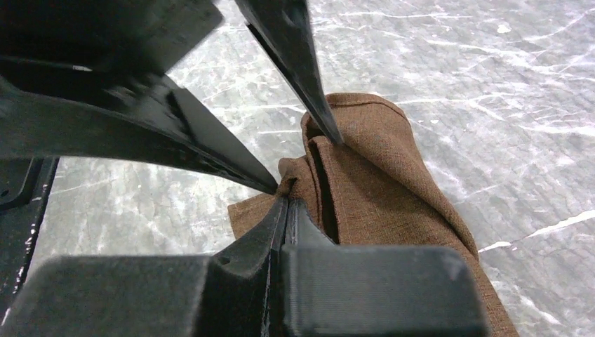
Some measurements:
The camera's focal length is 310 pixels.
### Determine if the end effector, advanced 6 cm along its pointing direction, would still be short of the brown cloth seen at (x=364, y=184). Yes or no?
No

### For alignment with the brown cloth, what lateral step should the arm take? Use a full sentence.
Measured left/right from the fingertips, the brown cloth sits 4.4 cm to the right.

